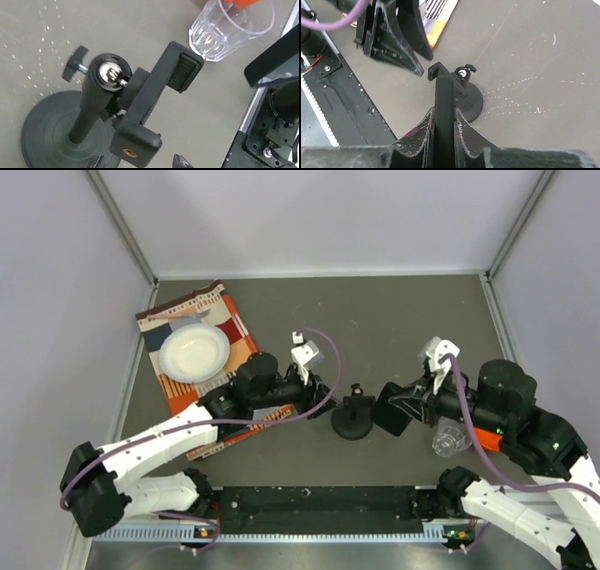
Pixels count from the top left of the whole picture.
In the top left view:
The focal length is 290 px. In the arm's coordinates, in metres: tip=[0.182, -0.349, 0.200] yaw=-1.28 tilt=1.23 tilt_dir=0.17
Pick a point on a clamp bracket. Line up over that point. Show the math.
Clamp bracket: pixel (150, 99)
Where the gripper would land: (132, 167)
Offset right in the image ≈ 0.005 m
Offset up in the image ≈ 0.033 m
Image right, in the arm's axes = (cos(yaw), sin(yaw)) = (cos(-1.28), sin(-1.28)) = (0.287, -0.958)
Image up, in the arm's axes = (-sin(yaw), cos(yaw)) = (0.958, 0.287)
Move = offset right * image right + offset up * image up = 0.005 * (0.287, -0.958) + 0.033 * (0.958, 0.287) = (0.033, 0.005) m
New position = tip + move = (0.182, -0.349) + (0.033, 0.005) = (0.215, -0.344) m
Length of the move = sqrt(0.033^2 + 0.005^2) = 0.033 m
Lined up already (within 0.02 m)? 0.033 >= 0.02, so no
